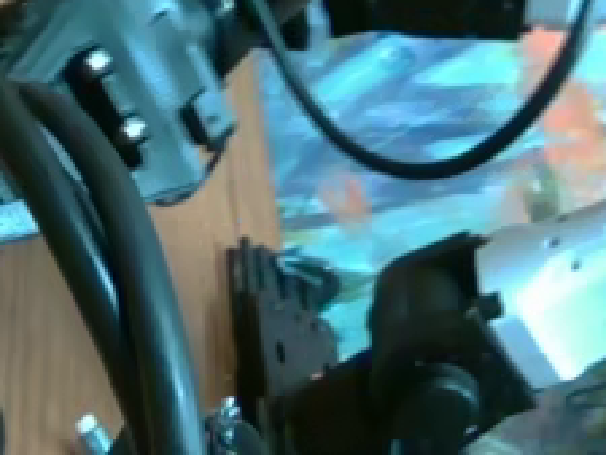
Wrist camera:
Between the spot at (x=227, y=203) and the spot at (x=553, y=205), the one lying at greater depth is the spot at (x=553, y=205).
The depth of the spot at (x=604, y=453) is 144.8 cm.
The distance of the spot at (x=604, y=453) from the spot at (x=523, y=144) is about 54.8 cm.
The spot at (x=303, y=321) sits 58.3 cm from the camera.
